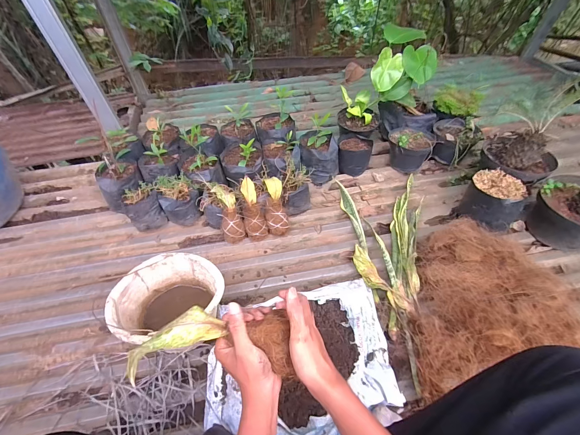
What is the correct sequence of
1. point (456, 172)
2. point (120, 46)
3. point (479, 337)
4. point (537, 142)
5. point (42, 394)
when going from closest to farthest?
point (479, 337) → point (42, 394) → point (537, 142) → point (456, 172) → point (120, 46)

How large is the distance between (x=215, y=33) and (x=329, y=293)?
962mm

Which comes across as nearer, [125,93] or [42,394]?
[42,394]

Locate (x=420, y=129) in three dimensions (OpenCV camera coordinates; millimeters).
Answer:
(528, -356, 1129)

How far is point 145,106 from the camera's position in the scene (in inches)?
61.68

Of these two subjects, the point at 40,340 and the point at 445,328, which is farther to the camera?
the point at 40,340

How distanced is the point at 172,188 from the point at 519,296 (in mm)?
1027

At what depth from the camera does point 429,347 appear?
2.003 ft

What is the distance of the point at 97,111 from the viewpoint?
3.544 ft

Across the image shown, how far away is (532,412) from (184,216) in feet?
3.071

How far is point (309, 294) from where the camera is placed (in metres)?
0.735

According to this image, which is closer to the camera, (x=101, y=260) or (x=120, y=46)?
(x=101, y=260)

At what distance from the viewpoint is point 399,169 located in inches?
43.58

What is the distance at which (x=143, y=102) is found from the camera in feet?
5.245

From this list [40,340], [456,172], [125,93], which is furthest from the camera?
[125,93]

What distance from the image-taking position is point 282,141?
104.4cm

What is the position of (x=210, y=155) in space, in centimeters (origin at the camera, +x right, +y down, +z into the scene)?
(-28.9, -22.4, 101.7)

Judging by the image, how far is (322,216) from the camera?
1.013 meters

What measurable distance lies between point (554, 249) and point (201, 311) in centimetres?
101.3

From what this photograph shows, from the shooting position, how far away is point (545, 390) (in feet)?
1.053

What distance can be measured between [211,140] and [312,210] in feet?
1.506

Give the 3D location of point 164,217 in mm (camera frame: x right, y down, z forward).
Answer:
(-440, 1, 975)

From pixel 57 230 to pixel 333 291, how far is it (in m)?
1.000
